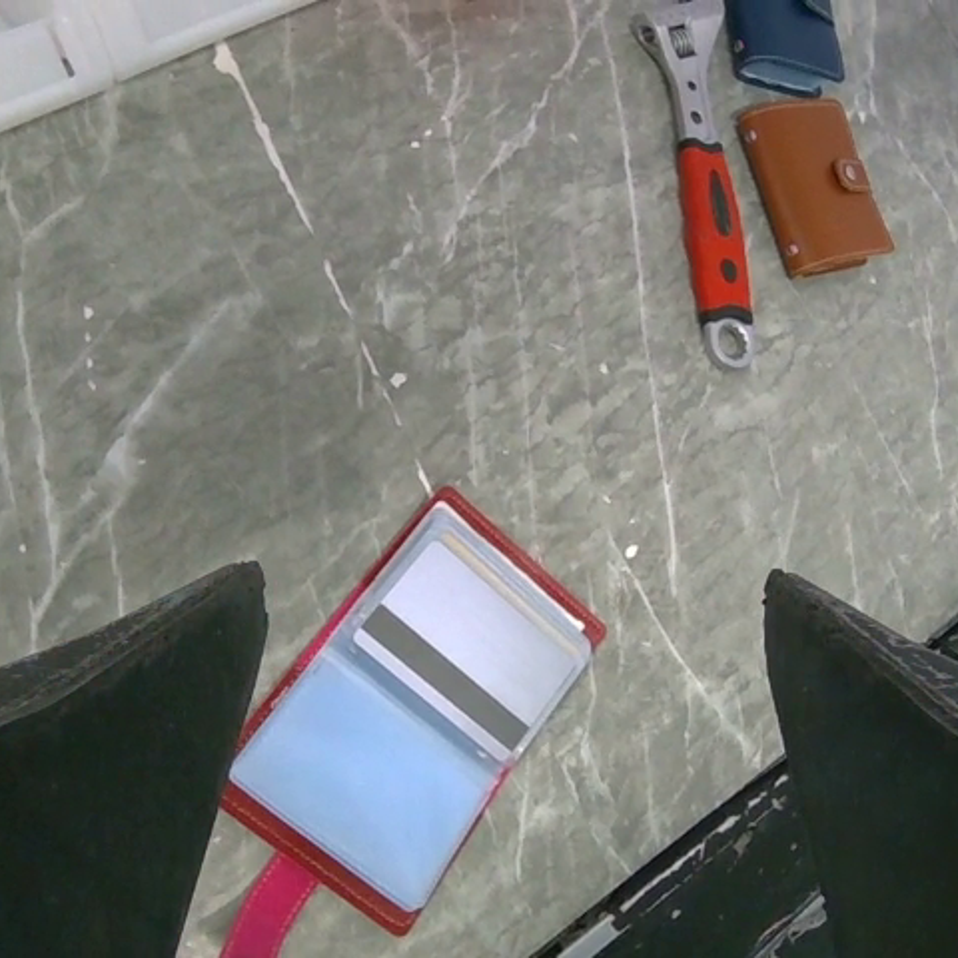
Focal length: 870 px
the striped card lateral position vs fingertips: left: 1.0 inches
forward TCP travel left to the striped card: 3.9 inches
